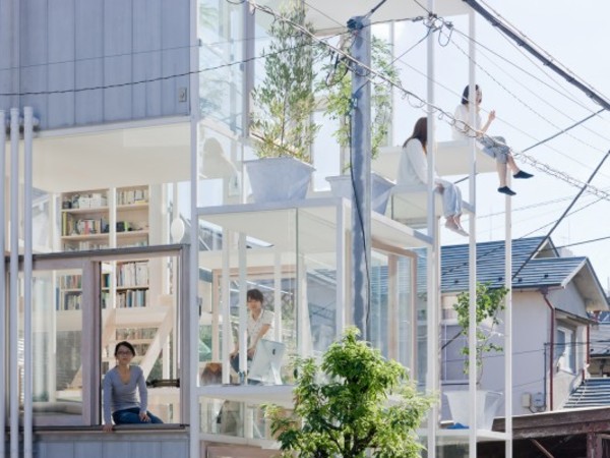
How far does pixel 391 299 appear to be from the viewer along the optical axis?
2297 cm

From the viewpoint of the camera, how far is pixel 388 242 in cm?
2312

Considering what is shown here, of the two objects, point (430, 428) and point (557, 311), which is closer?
point (430, 428)

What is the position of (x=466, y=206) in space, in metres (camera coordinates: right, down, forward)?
(2.10, -0.30, 25.22)

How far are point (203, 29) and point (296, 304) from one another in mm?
3377

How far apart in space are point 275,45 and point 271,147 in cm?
123

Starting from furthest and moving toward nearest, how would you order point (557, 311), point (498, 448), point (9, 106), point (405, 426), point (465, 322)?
point (557, 311) > point (498, 448) > point (465, 322) > point (9, 106) > point (405, 426)

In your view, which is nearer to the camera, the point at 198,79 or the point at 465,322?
the point at 198,79

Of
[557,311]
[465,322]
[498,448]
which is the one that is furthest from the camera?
[557,311]

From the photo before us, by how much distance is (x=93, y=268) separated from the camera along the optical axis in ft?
73.0

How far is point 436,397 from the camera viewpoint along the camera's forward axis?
20.1 meters

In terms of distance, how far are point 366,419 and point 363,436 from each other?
19 cm

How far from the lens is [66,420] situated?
22062mm

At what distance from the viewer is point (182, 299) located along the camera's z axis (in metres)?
21.8

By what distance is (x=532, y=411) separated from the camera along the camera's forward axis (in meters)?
39.4

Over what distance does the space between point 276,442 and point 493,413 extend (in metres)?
5.48

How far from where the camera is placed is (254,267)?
70.7ft

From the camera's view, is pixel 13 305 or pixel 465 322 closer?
pixel 13 305

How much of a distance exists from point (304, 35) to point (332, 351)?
5096mm

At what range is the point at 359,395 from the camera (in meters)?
18.8

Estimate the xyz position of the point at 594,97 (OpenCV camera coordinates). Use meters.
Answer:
(3.57, -1.62, 23.81)

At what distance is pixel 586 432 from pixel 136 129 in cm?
1085

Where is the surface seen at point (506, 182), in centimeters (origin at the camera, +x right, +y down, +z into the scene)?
(276, -63, 2638)
